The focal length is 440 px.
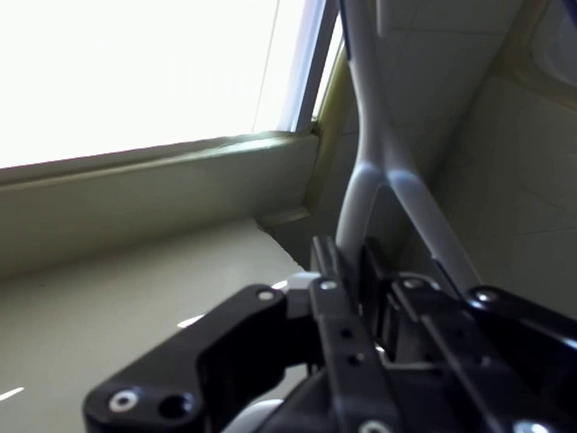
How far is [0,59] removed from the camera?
244mm

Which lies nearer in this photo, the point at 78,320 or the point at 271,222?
the point at 78,320

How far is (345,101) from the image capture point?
443 millimetres

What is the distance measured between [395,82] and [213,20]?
0.232m

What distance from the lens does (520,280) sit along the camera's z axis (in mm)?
611

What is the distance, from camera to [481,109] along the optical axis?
1.971 feet

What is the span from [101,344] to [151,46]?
20.7cm

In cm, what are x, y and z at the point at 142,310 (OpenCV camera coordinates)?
(-11.1, 7.1, 32.9)

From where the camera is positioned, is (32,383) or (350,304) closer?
(350,304)

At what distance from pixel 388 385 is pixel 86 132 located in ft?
0.946

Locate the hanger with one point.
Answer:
(378, 148)

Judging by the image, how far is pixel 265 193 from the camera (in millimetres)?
461

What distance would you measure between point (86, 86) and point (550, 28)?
535 mm

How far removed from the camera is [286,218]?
49.6 cm

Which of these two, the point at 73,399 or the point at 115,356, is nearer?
the point at 73,399

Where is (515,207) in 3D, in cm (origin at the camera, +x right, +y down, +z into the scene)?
(29.5, -1.2, 59.4)

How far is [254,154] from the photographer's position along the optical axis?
1.369 ft

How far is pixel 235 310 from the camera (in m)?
0.112
